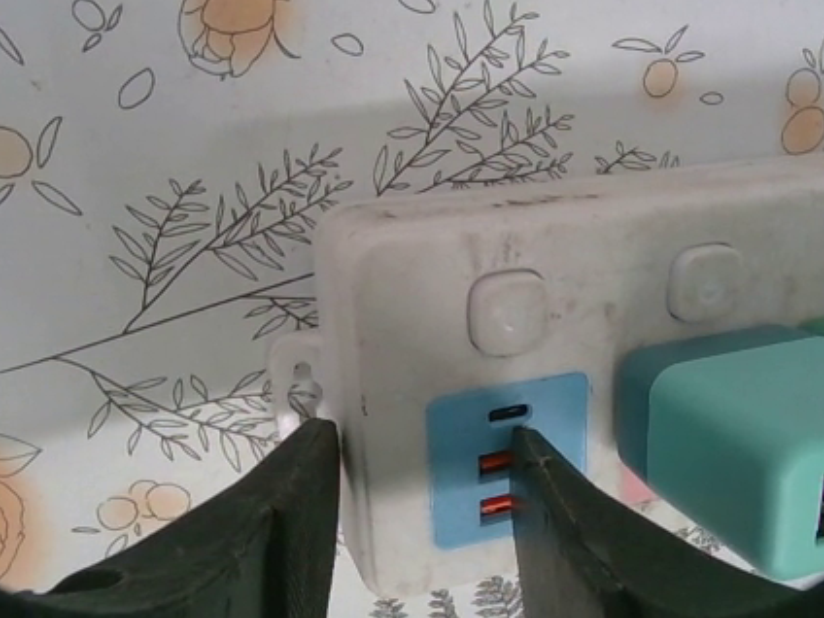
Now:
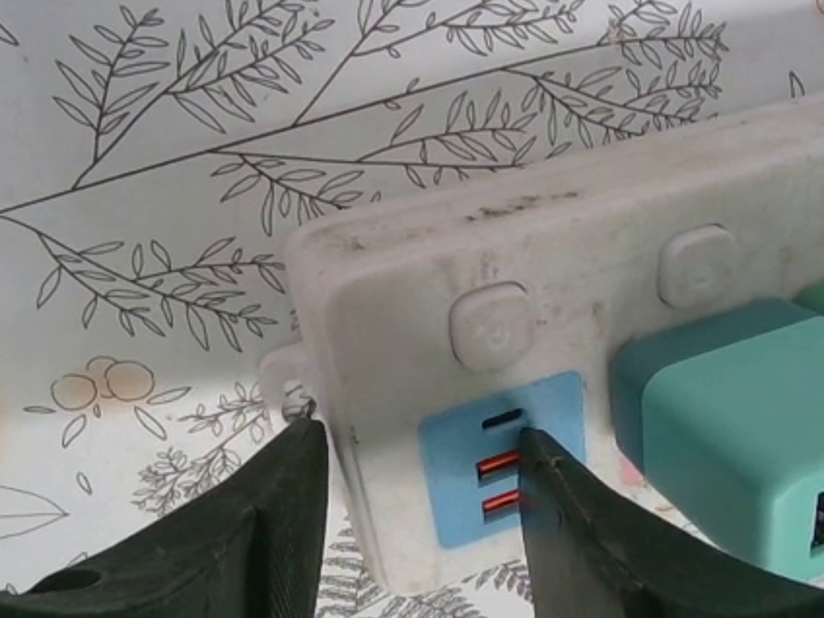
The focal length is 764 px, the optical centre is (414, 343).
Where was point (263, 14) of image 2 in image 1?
[291, 180]
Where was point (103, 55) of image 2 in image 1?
[154, 220]
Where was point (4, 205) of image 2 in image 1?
[63, 349]
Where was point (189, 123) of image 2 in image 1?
[226, 273]
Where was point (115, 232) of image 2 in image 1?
[159, 369]
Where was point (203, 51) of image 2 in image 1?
[238, 213]
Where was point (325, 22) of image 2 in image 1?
[345, 183]
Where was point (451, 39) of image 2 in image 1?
[456, 193]
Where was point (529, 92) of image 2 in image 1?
hidden
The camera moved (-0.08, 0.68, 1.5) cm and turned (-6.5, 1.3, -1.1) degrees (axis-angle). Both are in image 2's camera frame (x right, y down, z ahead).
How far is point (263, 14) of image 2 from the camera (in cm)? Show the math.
Match in image 1: (291, 180)
Lens distortion: small
With the camera's turn undone = (291, 180) rotated by (6.5, -1.3, 1.1) degrees = (273, 83)
Parallax in y = 83 - 14 = 69 px
Pixels from centre = 83 - 343 = -260 px
Depth = (focal length × move down - pixels from centre × move ahead) / parallax = (764 × 0.68 - (-260) × 1.5) / 69 = (519.52 - (-390)) / 69 = 909.52 / 69 = 13.2 cm
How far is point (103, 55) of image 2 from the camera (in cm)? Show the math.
Match in image 1: (154, 220)
Lens distortion: small
With the camera's turn undone = (154, 220) rotated by (6.5, -1.3, 1.1) degrees = (131, 122)
Parallax in y = 122 - 55 = 67 px
Pixels from centre = 122 - 343 = -221 px
Depth = (focal length × move down - pixels from centre × move ahead) / parallax = (764 × 0.68 - (-221) × 1.5) / 67 = (519.52 - (-331.5)) / 67 = 851.02 / 67 = 12.7 cm
